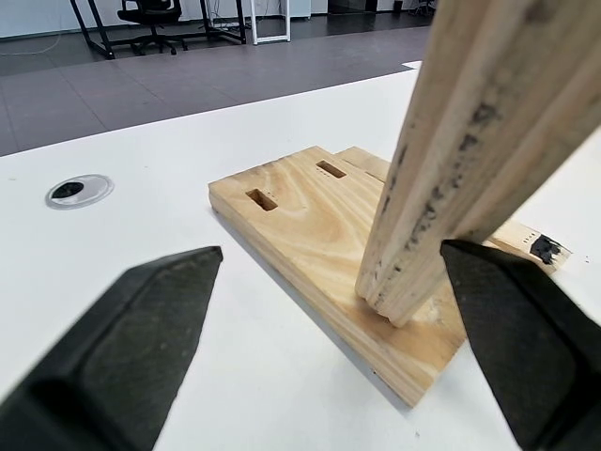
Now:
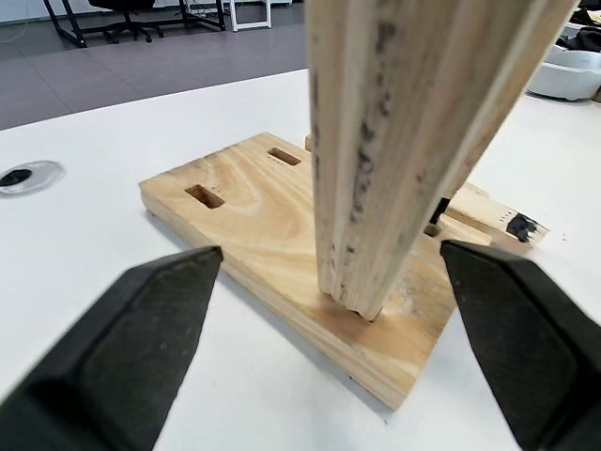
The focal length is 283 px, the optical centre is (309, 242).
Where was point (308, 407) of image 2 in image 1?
[333, 402]
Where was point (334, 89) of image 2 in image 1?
moved
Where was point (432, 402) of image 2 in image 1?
[445, 404]
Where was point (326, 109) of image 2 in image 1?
moved
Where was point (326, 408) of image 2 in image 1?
[349, 404]
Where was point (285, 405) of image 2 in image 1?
[313, 400]
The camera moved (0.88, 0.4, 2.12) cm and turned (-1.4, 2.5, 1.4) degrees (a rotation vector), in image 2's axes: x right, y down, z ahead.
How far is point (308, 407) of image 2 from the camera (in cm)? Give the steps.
In image 1: (333, 402)
Lens distortion: small
Without the rotation = (333, 402) rotated by (1.4, -2.5, -1.4) degrees = (324, 392)
Disparity in x = 324 - 308 = 16 px
Pixels from centre = 324 - 309 = 15 px
Depth = (focal length · move right - pixels from centre · move ahead) / disparity = (283 · 0.88 - 15 · 2.12) / 16 = (249.04 - 31.8) / 16 = 217.24 / 16 = 13.6 cm
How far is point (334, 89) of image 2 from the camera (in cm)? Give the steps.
In image 1: it moved, so can't triangulate
Depth by eye ≈ 6.5 cm
